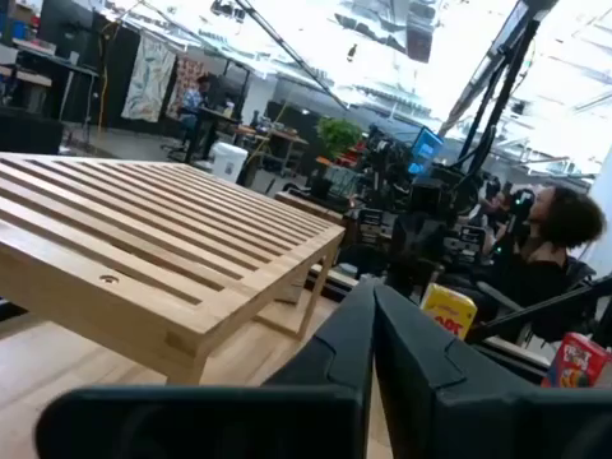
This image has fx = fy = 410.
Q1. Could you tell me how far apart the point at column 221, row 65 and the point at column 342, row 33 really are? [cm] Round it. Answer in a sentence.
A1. The actual distance between the point at column 221, row 65 and the point at column 342, row 33 is close to 162 centimeters.

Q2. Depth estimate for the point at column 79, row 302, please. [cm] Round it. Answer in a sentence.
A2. The point at column 79, row 302 has a depth from the camera of 19 centimeters.

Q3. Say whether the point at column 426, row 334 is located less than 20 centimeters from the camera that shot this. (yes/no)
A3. yes

